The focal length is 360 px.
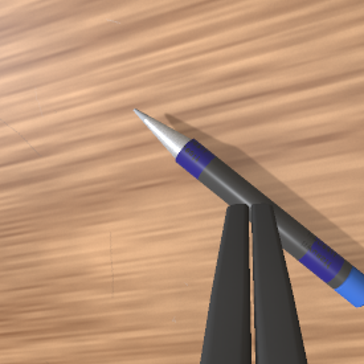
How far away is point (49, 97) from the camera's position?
0.211 metres

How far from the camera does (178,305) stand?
0.677 feet

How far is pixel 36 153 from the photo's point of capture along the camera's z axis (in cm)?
22.1

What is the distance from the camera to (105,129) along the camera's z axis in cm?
20.3

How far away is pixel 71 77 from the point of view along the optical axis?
0.204 meters

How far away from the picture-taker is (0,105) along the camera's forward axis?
22.4cm

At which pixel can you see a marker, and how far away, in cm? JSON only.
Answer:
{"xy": [248, 193], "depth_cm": 16.6}

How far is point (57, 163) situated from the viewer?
21.7 cm

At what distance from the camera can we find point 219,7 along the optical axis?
16.9cm
